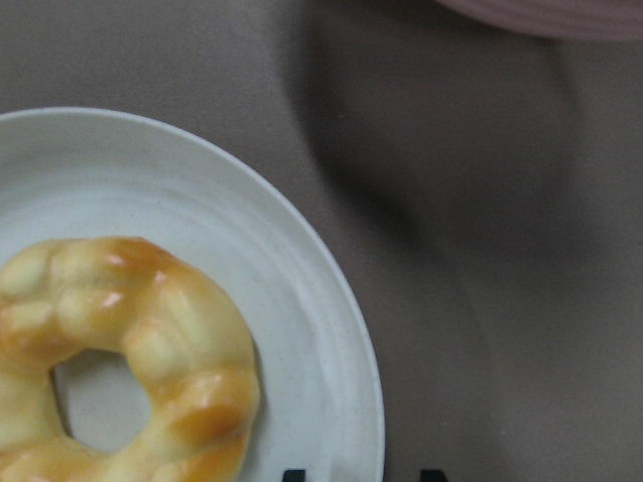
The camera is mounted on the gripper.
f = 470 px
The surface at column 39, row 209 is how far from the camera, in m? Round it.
Roughly 0.15 meters.
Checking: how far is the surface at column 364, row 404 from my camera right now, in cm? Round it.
14 centimeters.
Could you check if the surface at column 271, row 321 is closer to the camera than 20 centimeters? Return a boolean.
True
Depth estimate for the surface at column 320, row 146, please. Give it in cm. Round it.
Maybe 15 centimeters.
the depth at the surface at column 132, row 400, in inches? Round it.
About 6 inches from the camera.
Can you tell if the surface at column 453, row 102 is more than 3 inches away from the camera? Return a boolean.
True
